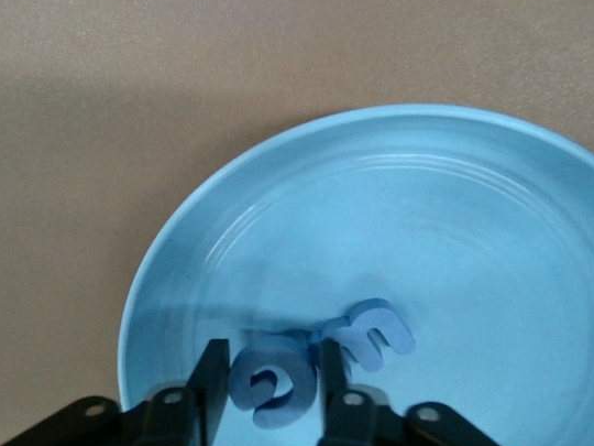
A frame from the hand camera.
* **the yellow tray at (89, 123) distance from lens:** Not in frame.
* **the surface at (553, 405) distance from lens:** 167 mm.
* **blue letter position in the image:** (265, 385)
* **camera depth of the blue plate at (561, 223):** 144 mm.
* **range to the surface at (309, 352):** 157 mm.
